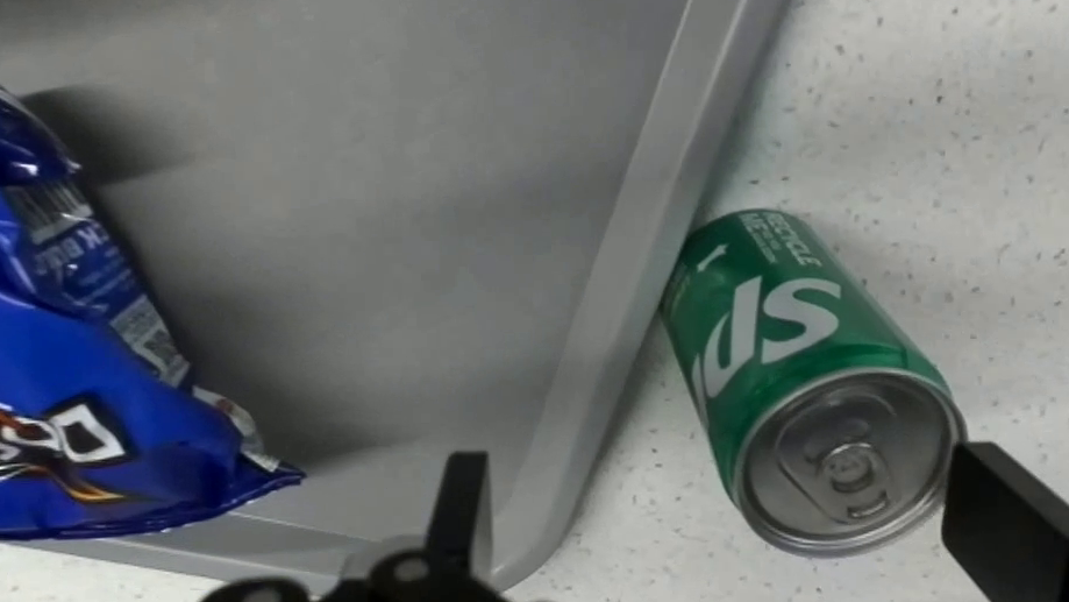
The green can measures 5.0 centimeters across.
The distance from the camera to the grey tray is 25.3 centimeters.
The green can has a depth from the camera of 18.9 centimeters.
